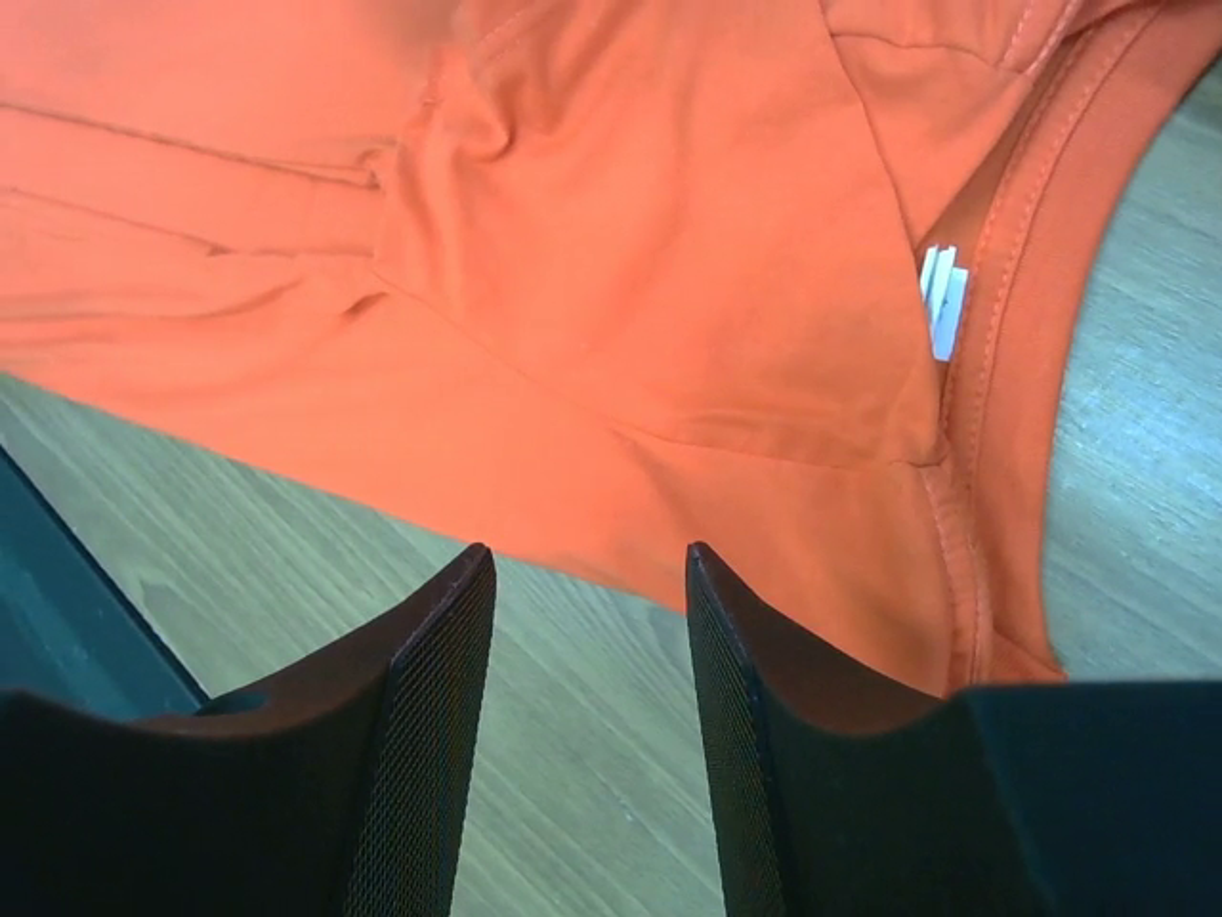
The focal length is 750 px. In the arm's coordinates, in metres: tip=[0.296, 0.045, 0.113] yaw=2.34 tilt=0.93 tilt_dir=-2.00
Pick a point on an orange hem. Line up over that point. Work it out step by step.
Orange hem: at (684, 511)
Where the gripper would land: (725, 518)
Error right in the image: about -0.013 m
Error up in the image: about 0.002 m
Image right, in the arm's axes = (cos(yaw), sin(yaw)) = (cos(2.34), sin(2.34)) = (-0.696, 0.718)
Image up, in the arm's axes = (-sin(yaw), cos(yaw)) = (-0.718, -0.696)
Move = error right * image right + error up * image up = -0.013 * (-0.696, 0.718) + 0.002 * (-0.718, -0.696) = (0.008, -0.011) m
New position = tip + move = (0.296, 0.045) + (0.008, -0.011) = (0.304, 0.034) m
Length of the move = sqrt(0.008^2 + (-0.011)^2) = 0.014 m
Lined up to begin with (within 0.02 m)? 0.014 < 0.02, so yes
